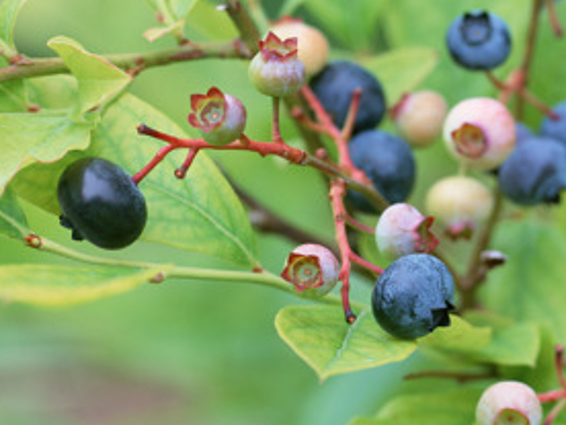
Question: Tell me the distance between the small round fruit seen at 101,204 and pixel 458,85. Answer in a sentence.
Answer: The Euclidean distance from the small round fruit seen at 101,204 to pixel 458,85 measures 8.2 cm.

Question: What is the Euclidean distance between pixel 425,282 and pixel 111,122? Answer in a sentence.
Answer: A straight line from pixel 425,282 to pixel 111,122 would be 4.8 cm long.

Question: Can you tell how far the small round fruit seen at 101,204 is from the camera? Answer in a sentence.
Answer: The small round fruit seen at 101,204 sits 23.9 cm from the camera.

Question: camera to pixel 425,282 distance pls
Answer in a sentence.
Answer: Along the camera's viewing axis, pixel 425,282 is 24.0 cm out.

